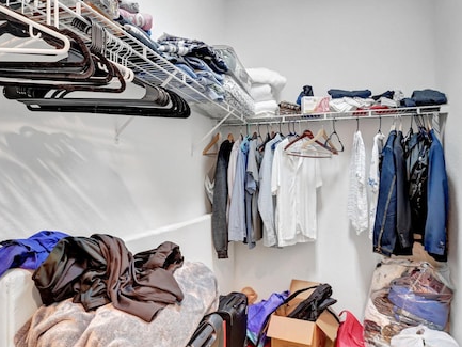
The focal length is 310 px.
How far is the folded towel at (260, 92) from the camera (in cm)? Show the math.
Opposite edges: (249, 93), (273, 93)
Physical size ≈ 20.2 cm
Size in the image = 273 - 249 = 24 px
Distance = focal length × physical size / size in the image = 310 × 20.2 / 24 = 260.9 cm
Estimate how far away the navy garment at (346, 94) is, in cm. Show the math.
Opposite edges: (327, 93), (371, 93)
Physical size ≈ 35.5 cm
Size in the image = 371 - 327 = 44 px
Distance = focal length × physical size / size in the image = 310 × 35.5 / 44 = 250.1 cm
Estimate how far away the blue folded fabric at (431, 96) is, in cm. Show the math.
Opposite edges: (411, 97), (447, 97)
Physical size ≈ 25.3 cm
Size in the image = 447 - 411 = 36 px
Distance = focal length × physical size / size in the image = 310 × 25.3 / 36 = 217.9 cm
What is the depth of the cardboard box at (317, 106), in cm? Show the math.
Opposite edges: (300, 105), (329, 105)
Physical size ≈ 23.1 cm
Size in the image = 329 - 300 = 29 px
Distance = focal length × physical size / size in the image = 310 × 23.1 / 29 = 246.9 cm
